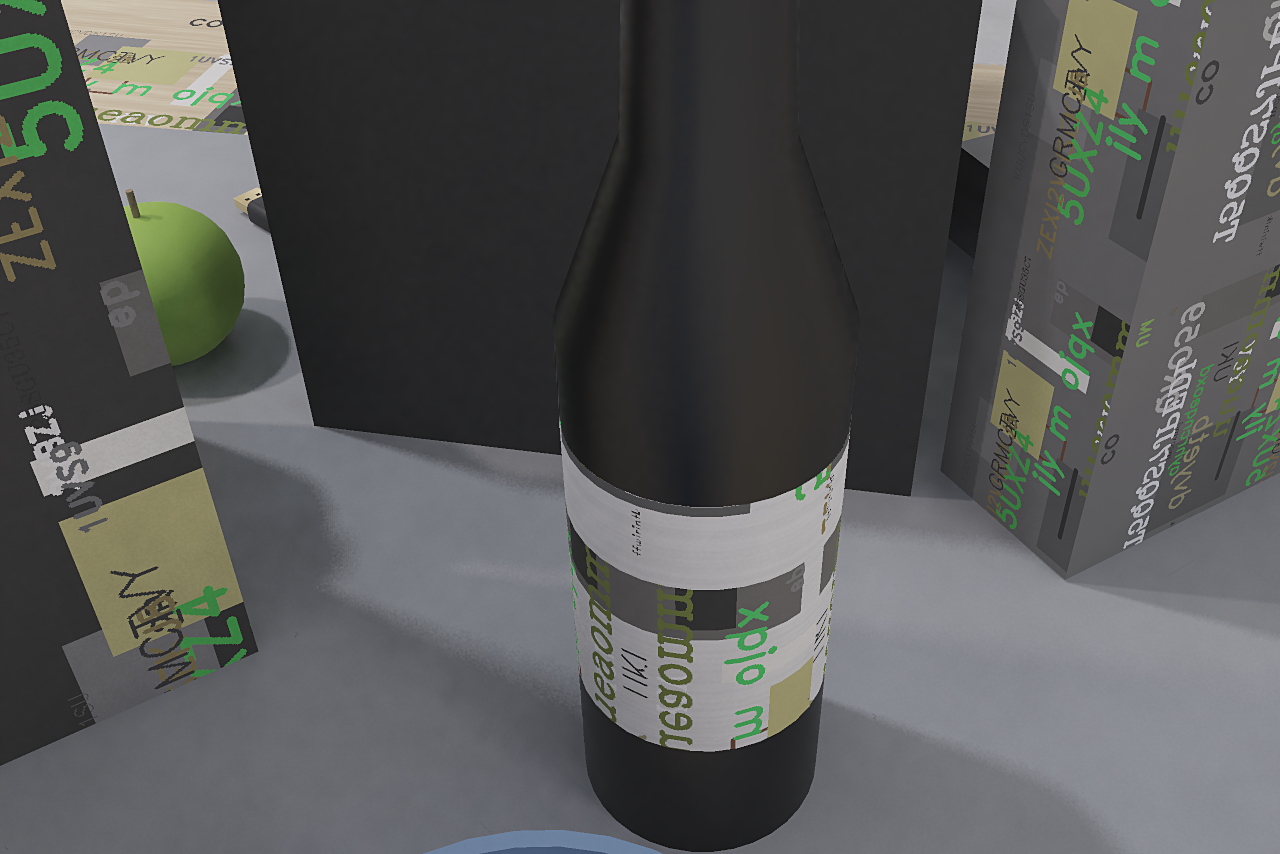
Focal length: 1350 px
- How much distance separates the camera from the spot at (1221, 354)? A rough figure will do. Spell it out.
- thirty-seven centimetres
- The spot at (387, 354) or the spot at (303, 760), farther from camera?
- the spot at (387, 354)
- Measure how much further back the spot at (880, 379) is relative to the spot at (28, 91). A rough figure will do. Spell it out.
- thirteen centimetres
